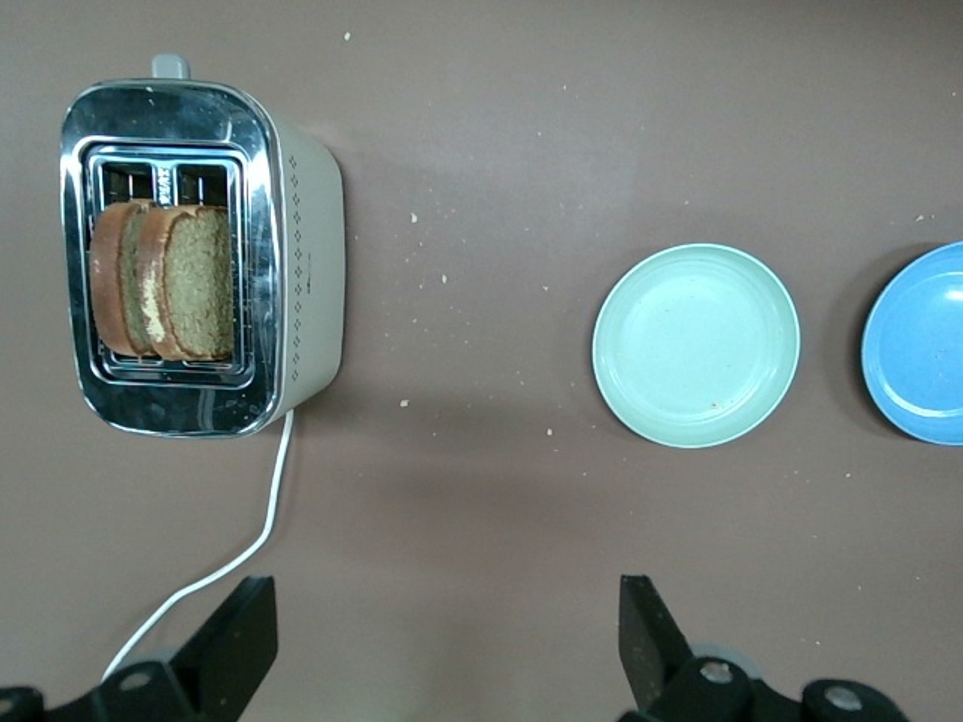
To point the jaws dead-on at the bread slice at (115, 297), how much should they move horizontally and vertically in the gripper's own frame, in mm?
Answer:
227 mm left, 89 mm up
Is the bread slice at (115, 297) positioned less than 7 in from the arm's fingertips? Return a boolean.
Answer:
false
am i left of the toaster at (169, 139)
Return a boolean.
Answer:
false
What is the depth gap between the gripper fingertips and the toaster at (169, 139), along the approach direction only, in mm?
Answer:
236 mm
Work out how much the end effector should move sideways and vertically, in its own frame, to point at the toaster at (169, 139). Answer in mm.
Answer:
200 mm left, 194 mm up
